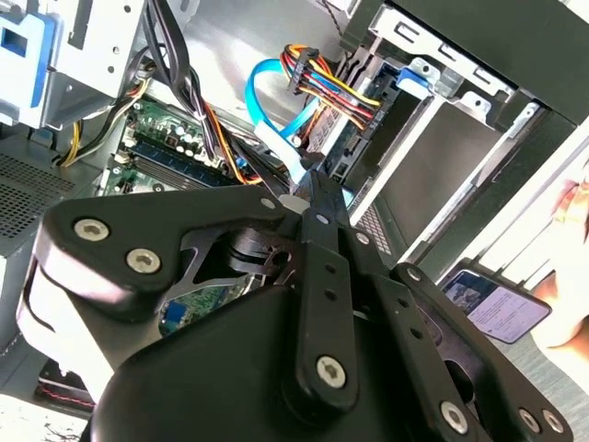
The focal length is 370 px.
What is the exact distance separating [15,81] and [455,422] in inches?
8.86

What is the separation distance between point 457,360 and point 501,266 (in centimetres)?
40.9

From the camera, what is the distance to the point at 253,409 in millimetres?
60

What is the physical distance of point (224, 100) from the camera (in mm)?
347

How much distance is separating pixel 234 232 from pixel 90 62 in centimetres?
13.8

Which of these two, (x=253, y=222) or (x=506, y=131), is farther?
(x=506, y=131)

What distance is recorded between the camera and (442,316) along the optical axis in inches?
4.17

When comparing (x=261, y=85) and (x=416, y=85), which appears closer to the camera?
(x=416, y=85)

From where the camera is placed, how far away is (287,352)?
2.74 inches

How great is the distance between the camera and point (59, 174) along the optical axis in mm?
339

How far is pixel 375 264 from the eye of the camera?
116 mm

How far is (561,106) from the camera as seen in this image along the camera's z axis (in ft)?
0.59

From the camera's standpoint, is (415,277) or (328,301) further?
(415,277)

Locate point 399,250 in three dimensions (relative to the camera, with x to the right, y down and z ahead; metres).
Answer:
(0.081, 0.025, 0.278)

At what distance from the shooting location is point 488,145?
0.732 feet

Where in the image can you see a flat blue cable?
[252, 102]

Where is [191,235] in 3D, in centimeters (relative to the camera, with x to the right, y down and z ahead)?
(-2.4, 0.4, 8.8)

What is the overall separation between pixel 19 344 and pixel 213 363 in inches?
14.88
